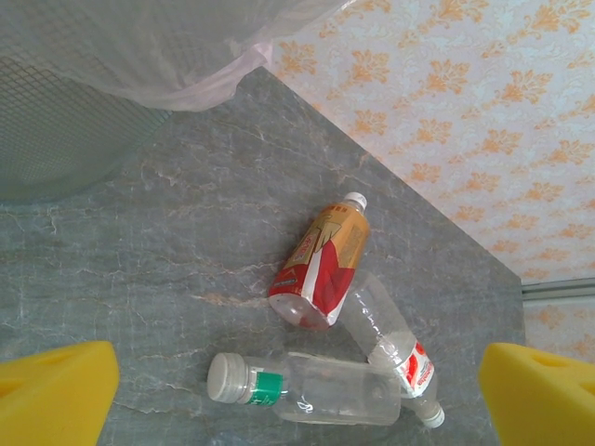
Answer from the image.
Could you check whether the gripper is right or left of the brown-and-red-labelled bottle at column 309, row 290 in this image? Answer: left
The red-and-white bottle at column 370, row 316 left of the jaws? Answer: no
